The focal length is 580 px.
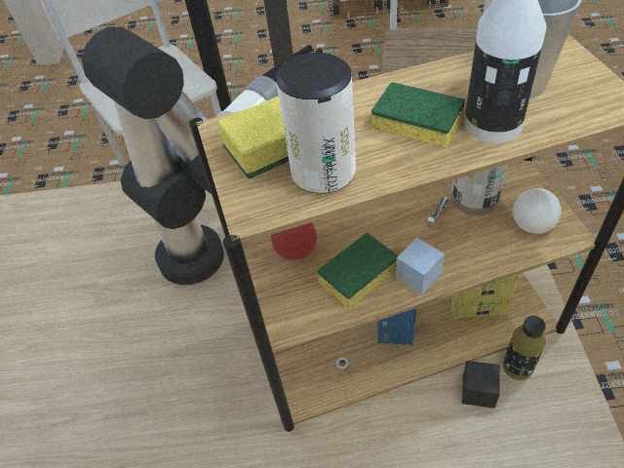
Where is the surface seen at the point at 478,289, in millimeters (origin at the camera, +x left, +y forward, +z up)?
(-265, 910, -88)

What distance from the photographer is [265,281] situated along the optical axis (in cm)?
78.7

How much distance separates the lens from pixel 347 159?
0.549m

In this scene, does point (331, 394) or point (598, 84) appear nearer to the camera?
point (598, 84)

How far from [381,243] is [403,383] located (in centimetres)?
26.6

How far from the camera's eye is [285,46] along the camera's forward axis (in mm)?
2354

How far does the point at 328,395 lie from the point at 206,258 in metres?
0.345

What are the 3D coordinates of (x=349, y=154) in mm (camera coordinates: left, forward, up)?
(-36, 548, 76)

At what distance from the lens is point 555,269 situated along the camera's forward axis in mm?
2151

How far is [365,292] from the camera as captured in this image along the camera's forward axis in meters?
0.748

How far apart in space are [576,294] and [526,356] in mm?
123

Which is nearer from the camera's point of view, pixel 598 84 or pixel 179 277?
pixel 598 84

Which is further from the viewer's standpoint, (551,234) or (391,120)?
(551,234)

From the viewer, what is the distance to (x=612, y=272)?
2.119 metres

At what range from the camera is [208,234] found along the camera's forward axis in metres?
1.111

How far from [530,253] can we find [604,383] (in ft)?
4.399

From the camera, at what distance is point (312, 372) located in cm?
93.7
